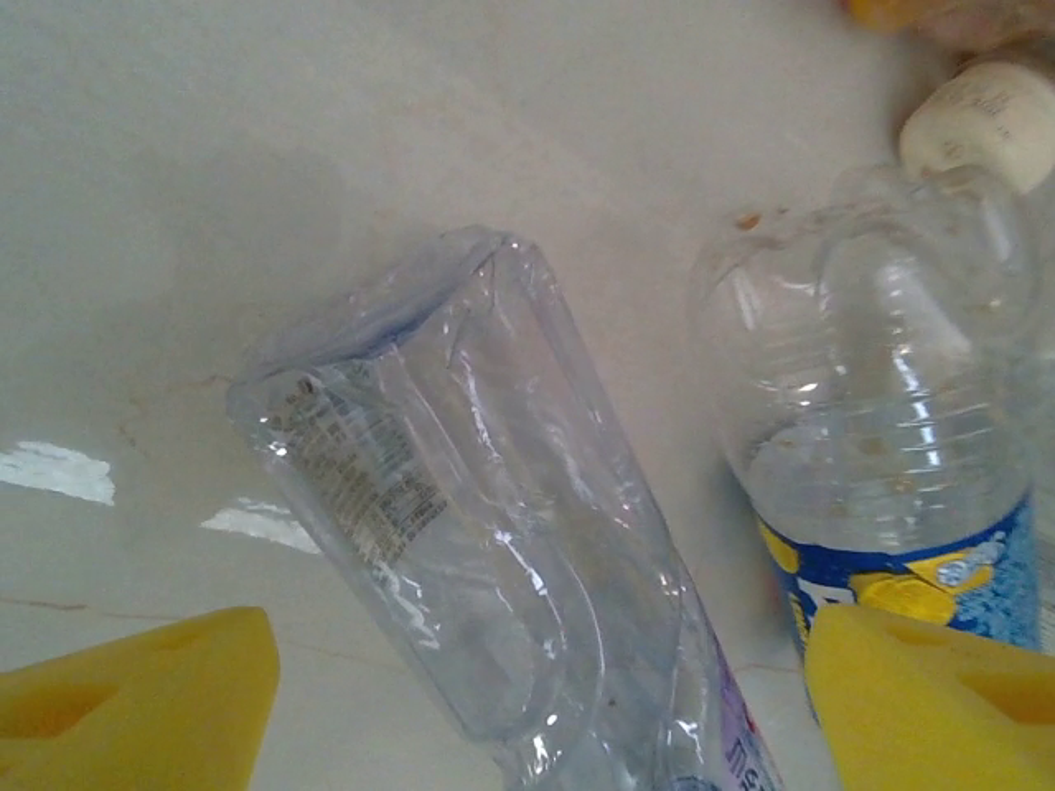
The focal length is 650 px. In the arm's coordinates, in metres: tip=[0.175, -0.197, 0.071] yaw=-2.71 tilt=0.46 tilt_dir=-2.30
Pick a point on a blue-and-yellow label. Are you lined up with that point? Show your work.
Blue-and-yellow label: at (907, 595)
Spot straight below the gripper: (435, 496)
Offset right in the image ≈ 0.081 m
Offset up in the image ≈ -0.016 m
Image right, in the arm's axes = (cos(yaw), sin(yaw)) = (cos(-2.71), sin(-2.71)) = (-0.908, -0.418)
Image up, in the arm's axes = (-sin(yaw), cos(yaw)) = (0.418, -0.908)
Move = offset right × image right + offset up × image up = 0.081 × (-0.908, -0.418) + (-0.016) × (0.418, -0.908) = (-0.080, -0.019) m
Target = tip + move = (0.175, -0.197) + (-0.080, -0.019) = (0.095, -0.216) m
Distance to move = √((-0.080)² + (-0.019)²) = 0.082 m
Lined up (within 0.02 m)? 0.082 ≥ 0.02, so no
